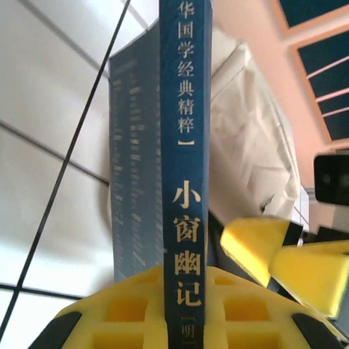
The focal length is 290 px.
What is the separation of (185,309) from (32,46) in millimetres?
242

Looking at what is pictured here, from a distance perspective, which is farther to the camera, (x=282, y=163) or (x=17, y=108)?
(x=282, y=163)

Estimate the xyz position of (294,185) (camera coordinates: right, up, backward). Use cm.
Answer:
(22.6, -2.0, -53.2)

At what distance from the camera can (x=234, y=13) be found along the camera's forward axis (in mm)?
448

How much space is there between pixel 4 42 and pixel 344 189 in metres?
0.27

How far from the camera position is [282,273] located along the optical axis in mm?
153

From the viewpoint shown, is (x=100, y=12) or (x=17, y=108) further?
(x=100, y=12)

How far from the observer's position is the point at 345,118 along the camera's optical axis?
613mm

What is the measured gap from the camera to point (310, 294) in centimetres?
14.1

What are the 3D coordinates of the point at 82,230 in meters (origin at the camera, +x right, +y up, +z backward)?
(-0.077, -0.047, -0.244)

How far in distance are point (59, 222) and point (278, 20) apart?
17.19 inches

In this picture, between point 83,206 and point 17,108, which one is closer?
point 17,108

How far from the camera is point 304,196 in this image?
859 millimetres

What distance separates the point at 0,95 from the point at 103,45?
0.12 m

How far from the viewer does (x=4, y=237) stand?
195 mm

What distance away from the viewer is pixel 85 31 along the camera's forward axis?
27.1 cm

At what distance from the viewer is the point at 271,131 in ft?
1.61
